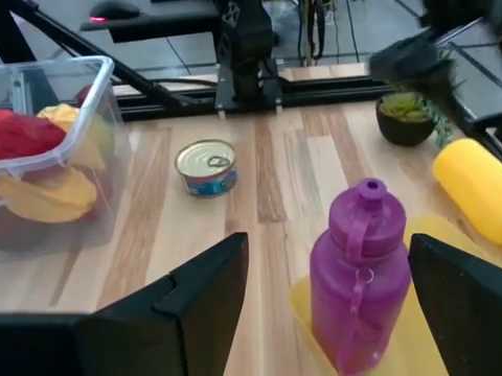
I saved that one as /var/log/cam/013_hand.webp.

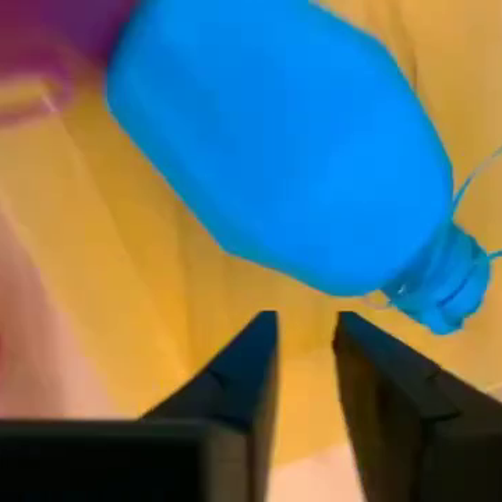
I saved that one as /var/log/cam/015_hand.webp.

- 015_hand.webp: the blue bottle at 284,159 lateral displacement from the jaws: Left 0.4 cm
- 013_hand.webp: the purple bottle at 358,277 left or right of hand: Right
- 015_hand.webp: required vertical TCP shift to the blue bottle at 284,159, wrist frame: Up 3.4 cm
